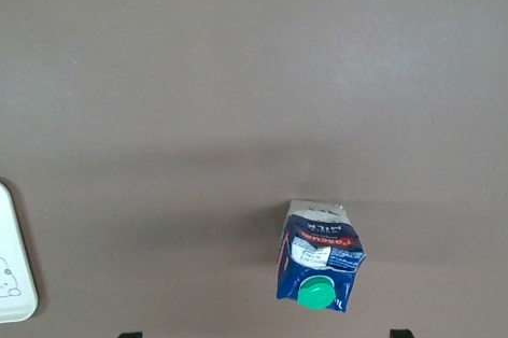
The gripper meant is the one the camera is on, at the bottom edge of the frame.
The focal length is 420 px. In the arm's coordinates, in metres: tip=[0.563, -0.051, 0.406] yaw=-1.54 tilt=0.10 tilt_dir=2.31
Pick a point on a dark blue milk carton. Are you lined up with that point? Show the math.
Dark blue milk carton: at (321, 251)
Where the gripper would land: (306, 174)
Gap right in the picture ≈ 0.020 m
Gap up in the picture ≈ -0.037 m
Picture right, in the arm's axes = (cos(yaw), sin(yaw)) = (cos(-1.54), sin(-1.54)) = (0.031, -1.000)
Picture up, in the arm's axes = (-sin(yaw), cos(yaw)) = (1.000, 0.031)
Move = gap right × picture right + gap up × picture up = 0.020 × (0.031, -1.000) + (-0.037) × (1.000, 0.031) = (-0.036, -0.021) m
Goal = tip + move = (0.563, -0.051) + (-0.036, -0.021) = (0.527, -0.072) m
Distance to move = √((-0.036)² + (-0.021)²) = 0.042 m
Lined up (within 0.02 m)? 0.042 ≥ 0.02, so no
